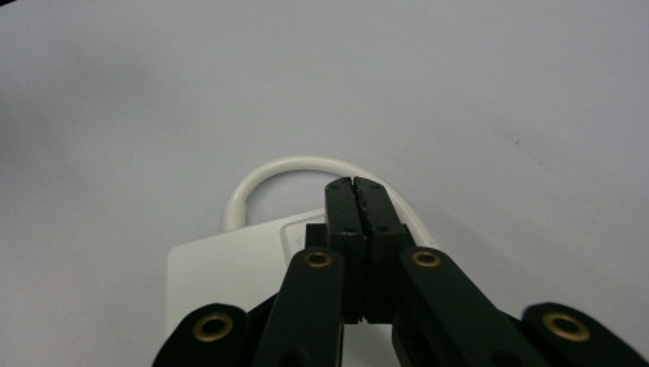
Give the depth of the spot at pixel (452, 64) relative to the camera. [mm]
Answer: 201 mm.
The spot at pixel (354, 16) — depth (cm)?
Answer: 23.7 cm.
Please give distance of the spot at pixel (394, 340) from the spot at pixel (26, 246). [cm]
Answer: 17.3 cm.
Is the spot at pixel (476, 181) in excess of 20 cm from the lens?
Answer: No.
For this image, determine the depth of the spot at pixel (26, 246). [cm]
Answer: 15.4 cm.
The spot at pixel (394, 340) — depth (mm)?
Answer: 77 mm.
